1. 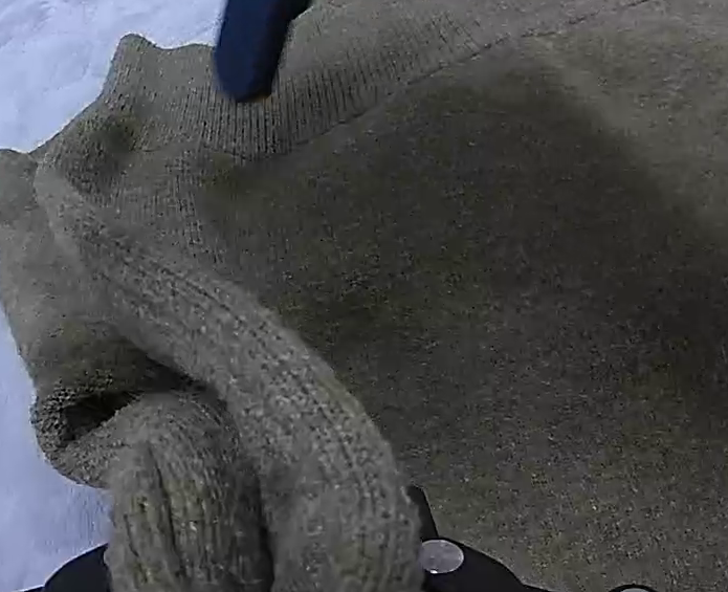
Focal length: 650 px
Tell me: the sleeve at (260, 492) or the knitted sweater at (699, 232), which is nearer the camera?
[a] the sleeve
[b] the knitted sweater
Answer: [a]
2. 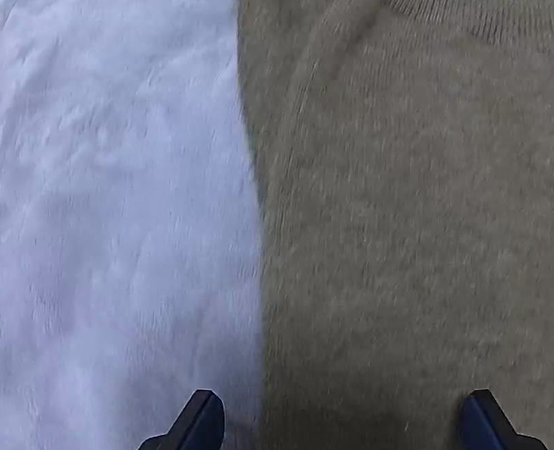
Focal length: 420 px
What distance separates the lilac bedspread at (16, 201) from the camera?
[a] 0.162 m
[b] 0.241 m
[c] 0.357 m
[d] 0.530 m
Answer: [a]
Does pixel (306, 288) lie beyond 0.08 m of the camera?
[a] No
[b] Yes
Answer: [b]
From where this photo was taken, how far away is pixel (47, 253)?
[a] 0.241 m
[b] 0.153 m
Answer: [b]
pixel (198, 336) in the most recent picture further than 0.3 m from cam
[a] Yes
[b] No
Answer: [b]
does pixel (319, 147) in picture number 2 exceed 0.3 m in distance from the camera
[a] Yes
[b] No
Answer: [b]
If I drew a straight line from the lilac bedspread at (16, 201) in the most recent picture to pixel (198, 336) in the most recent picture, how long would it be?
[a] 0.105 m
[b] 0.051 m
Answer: [a]
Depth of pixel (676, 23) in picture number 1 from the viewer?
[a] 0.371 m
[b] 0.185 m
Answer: [b]
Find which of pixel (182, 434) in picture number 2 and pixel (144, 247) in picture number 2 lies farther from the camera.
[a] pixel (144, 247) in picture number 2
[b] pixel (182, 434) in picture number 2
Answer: [a]
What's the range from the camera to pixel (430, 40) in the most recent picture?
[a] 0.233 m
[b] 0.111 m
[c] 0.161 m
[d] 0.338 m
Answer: [c]
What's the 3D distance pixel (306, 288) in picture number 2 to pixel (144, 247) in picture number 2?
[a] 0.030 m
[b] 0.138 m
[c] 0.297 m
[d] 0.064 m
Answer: [d]
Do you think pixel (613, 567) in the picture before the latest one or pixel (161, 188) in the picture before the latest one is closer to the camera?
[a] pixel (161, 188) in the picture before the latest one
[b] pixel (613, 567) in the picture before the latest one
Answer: [b]
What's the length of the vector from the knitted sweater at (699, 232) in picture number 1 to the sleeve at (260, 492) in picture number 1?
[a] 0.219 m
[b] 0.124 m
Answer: [b]
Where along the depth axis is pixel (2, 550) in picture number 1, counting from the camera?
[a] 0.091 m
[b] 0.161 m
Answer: [b]
